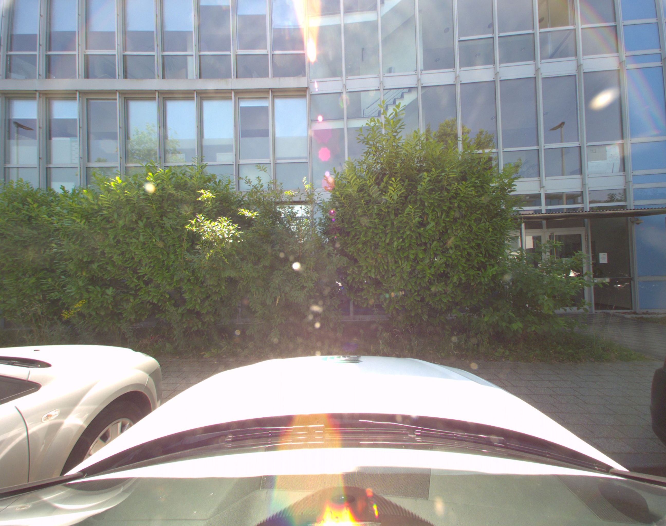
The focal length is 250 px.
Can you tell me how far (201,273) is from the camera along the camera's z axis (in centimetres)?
395

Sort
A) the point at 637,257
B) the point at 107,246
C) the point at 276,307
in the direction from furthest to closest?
the point at 637,257 → the point at 107,246 → the point at 276,307

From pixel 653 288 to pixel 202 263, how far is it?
1193cm

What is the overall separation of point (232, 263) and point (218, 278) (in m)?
0.65

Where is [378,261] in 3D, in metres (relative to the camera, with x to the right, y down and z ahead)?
(0.64, 0.00, 3.91)

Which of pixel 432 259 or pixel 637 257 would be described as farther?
pixel 637 257

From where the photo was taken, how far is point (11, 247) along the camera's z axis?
4374 mm

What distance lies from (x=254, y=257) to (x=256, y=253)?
0.23ft

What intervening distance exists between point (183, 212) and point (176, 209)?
0.11m

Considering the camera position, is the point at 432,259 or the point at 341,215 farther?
the point at 341,215

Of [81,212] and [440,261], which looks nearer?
[440,261]

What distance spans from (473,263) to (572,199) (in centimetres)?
816

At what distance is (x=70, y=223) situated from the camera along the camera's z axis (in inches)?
153

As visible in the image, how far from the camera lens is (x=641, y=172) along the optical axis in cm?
749

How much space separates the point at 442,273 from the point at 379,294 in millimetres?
1131

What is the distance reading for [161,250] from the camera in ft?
12.7

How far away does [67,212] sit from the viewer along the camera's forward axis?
15.3 feet

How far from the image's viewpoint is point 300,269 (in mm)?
3671

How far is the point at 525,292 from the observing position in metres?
3.74

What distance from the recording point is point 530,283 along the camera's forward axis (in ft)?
12.5

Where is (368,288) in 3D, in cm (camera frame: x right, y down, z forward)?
(50, 44, 410)

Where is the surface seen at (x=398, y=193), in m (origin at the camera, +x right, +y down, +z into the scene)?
(0.89, -0.98, 3.64)

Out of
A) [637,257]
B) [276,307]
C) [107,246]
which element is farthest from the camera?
[637,257]
